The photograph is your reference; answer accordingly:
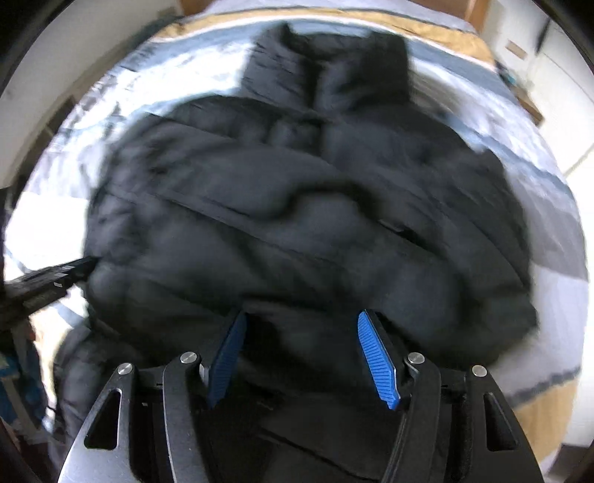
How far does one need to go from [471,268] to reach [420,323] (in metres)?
0.059

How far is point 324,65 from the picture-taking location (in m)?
0.245

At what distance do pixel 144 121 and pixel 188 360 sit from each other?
275mm

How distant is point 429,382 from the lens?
0.059m

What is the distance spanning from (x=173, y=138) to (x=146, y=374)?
7.64 inches

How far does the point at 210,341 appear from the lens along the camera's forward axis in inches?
3.20

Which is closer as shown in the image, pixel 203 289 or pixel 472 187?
pixel 203 289

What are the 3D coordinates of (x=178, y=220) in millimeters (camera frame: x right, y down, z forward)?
(-79, -21, 128)

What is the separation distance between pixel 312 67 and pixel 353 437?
0.400 metres

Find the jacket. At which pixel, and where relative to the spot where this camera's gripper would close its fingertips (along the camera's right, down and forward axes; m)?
(297, 207), offset (-0.004, -0.062, -0.005)

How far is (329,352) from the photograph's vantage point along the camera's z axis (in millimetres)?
112

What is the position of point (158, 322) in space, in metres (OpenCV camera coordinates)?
(-0.086, 0.041, 0.112)

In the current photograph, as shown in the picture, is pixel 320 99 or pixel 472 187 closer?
pixel 472 187

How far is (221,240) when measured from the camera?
122 millimetres

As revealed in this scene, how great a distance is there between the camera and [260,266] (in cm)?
11.9

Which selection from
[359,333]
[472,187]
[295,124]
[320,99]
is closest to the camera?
[359,333]

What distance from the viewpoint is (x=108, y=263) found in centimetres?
12.4

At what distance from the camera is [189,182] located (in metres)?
0.137
